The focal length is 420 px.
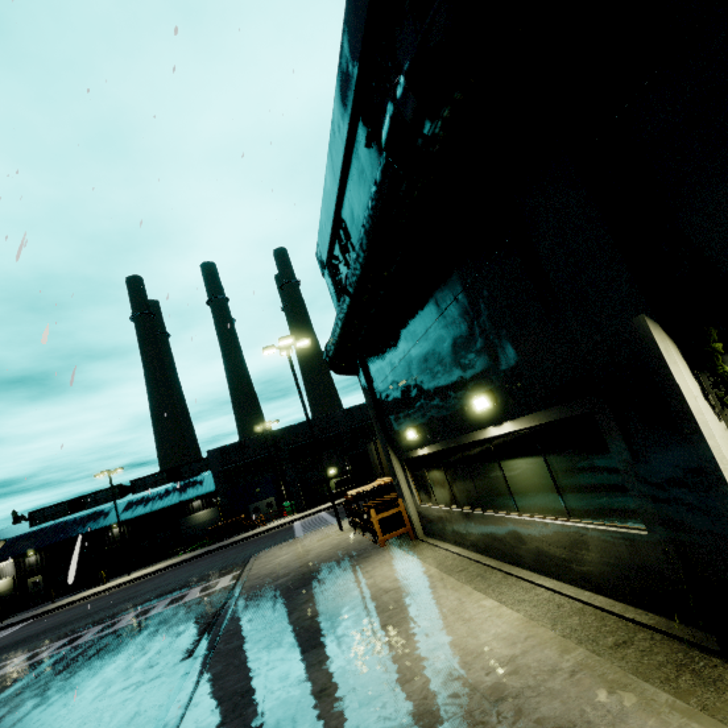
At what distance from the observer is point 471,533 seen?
9764mm

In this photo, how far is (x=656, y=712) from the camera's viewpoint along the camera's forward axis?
3.48 metres

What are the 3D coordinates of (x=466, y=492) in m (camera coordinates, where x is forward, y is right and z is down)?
(9.75, 2.39, 2.98)

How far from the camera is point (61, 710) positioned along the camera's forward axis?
32.3 ft

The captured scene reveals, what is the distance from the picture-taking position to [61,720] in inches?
361

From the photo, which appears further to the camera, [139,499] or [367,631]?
[139,499]

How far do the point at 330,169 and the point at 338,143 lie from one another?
4.18 feet

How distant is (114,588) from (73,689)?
2850 centimetres

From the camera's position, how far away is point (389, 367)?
12.3 m

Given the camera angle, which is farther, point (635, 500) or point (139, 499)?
point (139, 499)

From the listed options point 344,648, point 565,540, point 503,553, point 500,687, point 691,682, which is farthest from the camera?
point 503,553

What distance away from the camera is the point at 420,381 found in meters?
10.3

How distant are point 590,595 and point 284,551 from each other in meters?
17.0

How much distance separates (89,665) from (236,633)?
6810mm

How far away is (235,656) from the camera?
8.47 metres

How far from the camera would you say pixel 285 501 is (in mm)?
49731

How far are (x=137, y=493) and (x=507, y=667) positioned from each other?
63.2 metres

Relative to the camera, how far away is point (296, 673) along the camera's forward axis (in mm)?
6714

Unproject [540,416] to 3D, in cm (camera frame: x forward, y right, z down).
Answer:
(609, 258, 76)

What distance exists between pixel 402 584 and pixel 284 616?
3030 millimetres

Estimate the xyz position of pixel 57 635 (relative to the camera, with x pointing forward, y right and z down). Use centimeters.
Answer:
(2129, -1505, 1333)

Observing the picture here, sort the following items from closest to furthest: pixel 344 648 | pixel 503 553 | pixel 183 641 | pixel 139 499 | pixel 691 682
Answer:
pixel 691 682 < pixel 344 648 < pixel 503 553 < pixel 183 641 < pixel 139 499

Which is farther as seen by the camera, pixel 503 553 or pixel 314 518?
pixel 314 518
